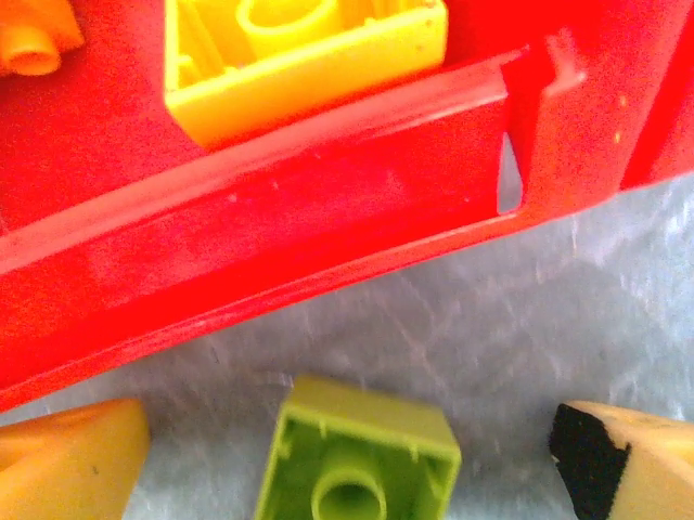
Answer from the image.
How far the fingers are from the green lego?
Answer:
Roughly 11 millimetres.
